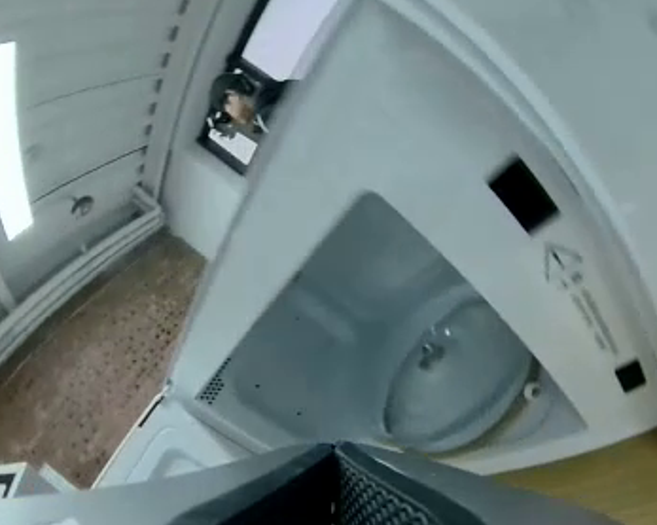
depth reading for the plate at column 461, row 374 - 21.0 centimetres.
measured distance the plate at column 461, row 374 to point column 330, row 173 - 20.1 centimetres.
point column 213, row 334 depth - 16.5 centimetres.
point-to-point distance point column 167, row 438–point column 213, row 334 - 17.3 centimetres.
3D distance between point column 599, row 372 and point column 141, row 457 - 35.5 centimetres.
range point column 216, row 167 to point column 445, row 144 - 283.8 centimetres.
camera depth of point column 167, row 438 - 23.2 centimetres.
